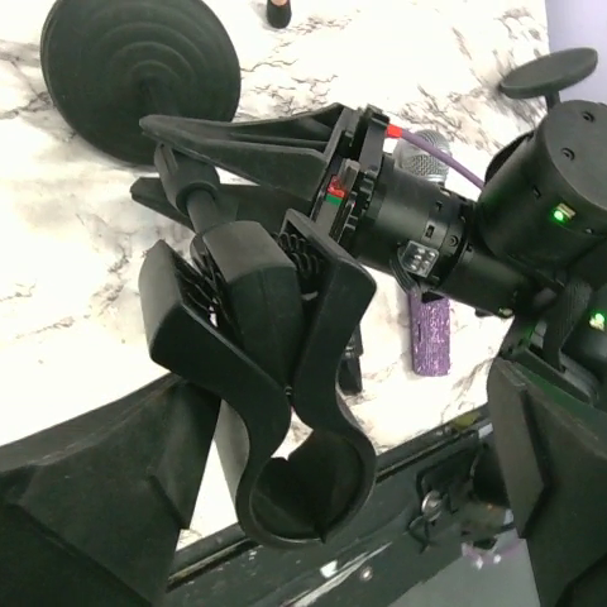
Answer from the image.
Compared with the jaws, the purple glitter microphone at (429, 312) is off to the right.
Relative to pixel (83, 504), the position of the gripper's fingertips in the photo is higher.
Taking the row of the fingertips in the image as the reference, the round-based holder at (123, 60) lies above it.
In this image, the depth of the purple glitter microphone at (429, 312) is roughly 487 millimeters.
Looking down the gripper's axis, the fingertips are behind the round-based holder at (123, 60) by 197 millimeters.
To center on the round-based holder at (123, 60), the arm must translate left.
